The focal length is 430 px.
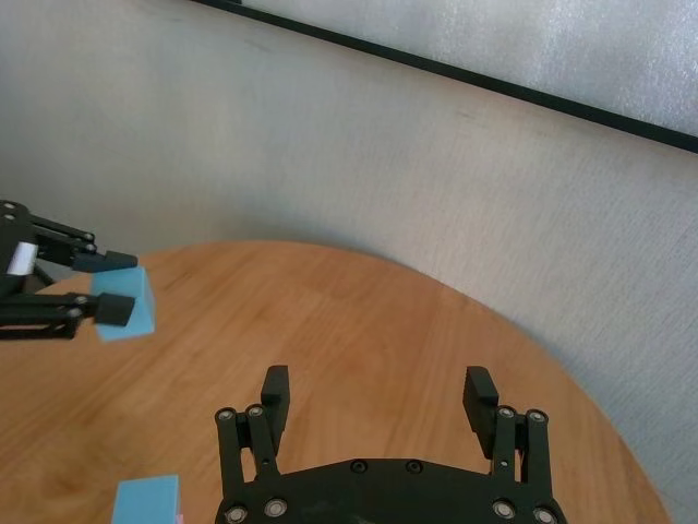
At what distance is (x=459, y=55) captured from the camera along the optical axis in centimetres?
42.1

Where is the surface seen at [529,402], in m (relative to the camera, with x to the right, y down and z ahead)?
(0.173, 0.132, 0.409)

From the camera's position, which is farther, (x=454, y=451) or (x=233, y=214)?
(x=233, y=214)

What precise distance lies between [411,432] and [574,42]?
359 mm

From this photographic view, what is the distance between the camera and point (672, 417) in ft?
1.482

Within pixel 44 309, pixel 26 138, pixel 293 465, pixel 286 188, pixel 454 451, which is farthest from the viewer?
pixel 26 138

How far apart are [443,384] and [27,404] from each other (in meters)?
0.343

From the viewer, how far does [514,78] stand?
0.401m

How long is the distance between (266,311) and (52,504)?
0.233m

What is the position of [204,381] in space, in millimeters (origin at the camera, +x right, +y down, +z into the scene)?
(-123, 99, 365)

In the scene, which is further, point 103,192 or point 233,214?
point 103,192

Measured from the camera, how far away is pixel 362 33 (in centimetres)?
47.1

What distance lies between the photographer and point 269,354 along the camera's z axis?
1.325 ft

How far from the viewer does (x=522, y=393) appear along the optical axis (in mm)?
417

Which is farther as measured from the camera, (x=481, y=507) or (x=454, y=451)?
(x=454, y=451)

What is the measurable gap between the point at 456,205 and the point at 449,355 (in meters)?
0.175

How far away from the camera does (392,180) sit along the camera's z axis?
54.4 cm

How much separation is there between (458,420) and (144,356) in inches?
11.09

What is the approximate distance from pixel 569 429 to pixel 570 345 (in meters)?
0.125

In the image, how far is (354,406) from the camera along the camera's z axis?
37.2 cm

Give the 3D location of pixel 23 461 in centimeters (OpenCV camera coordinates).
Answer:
(-21.8, 13.2, 28.6)

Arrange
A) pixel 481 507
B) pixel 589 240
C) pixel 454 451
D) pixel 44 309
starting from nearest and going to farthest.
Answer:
pixel 481 507, pixel 44 309, pixel 454 451, pixel 589 240

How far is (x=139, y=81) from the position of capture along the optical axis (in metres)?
0.761
